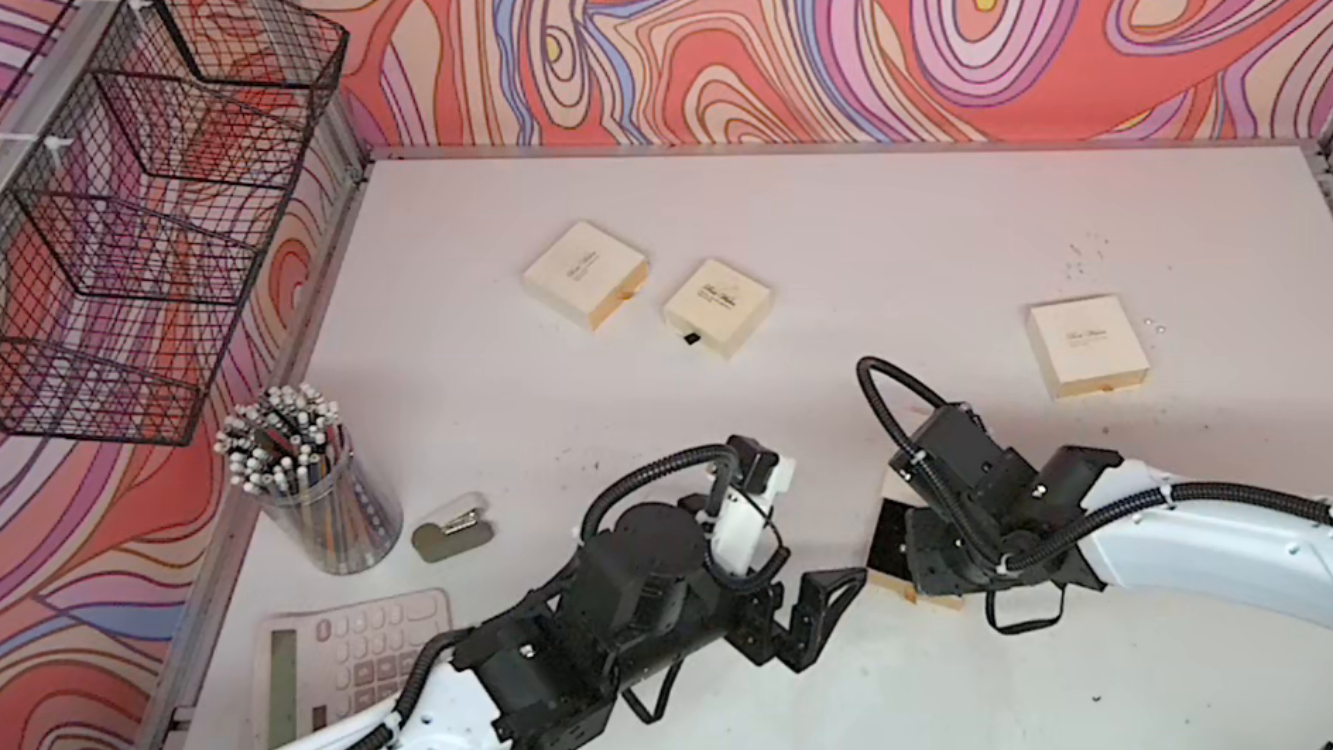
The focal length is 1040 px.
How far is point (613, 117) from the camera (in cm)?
122.7
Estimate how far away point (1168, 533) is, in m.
0.570
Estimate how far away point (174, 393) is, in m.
0.651
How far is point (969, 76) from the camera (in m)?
1.197
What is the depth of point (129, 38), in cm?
80.1
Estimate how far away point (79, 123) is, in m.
0.744
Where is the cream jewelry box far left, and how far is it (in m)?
(589, 271), 1.065 m
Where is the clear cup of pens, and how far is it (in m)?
(293, 454), 0.776 m
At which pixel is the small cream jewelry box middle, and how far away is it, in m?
(716, 305), 1.043 m
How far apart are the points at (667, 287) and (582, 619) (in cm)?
49.0
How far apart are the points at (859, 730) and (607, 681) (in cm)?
29.3
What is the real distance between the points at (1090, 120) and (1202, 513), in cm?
74.8
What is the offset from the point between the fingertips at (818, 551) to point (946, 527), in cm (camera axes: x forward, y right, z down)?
1.3, 10.0, -1.5
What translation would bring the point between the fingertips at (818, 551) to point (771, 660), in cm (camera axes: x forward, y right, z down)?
-8.7, -3.3, 4.9
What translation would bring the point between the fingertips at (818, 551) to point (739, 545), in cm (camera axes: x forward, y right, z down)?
-9.4, -5.5, -3.1
